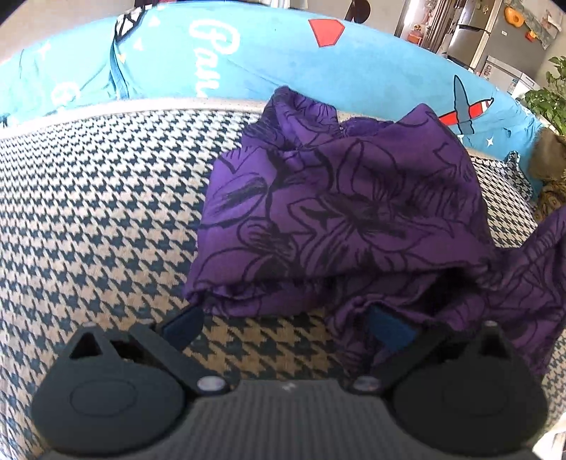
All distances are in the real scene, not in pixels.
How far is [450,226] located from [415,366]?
12.2 centimetres

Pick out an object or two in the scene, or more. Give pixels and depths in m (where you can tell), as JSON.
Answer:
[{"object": "houndstooth cover", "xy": [99, 219], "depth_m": 0.215}, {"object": "purple garment", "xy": [340, 212]}, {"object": "potted plant", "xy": [548, 102]}]

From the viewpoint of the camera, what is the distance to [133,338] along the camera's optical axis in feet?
0.245

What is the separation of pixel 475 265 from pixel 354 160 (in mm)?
107

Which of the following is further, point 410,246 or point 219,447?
point 410,246

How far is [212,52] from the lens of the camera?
313 mm

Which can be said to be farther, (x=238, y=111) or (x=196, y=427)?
(x=238, y=111)

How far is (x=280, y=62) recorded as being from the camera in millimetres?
337

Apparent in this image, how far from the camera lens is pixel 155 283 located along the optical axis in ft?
0.633

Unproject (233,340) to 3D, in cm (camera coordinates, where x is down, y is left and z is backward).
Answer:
(6.9, 4.0, -17.9)

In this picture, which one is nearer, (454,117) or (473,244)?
(473,244)

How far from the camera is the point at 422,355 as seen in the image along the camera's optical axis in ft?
0.223

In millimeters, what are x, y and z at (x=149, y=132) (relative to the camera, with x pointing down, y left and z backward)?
(-150, 187, -294)

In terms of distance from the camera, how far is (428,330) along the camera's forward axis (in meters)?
0.083

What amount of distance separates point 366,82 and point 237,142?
0.246m

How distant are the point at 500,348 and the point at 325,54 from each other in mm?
429

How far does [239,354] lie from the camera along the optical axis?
0.173 metres

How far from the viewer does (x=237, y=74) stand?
0.342 metres
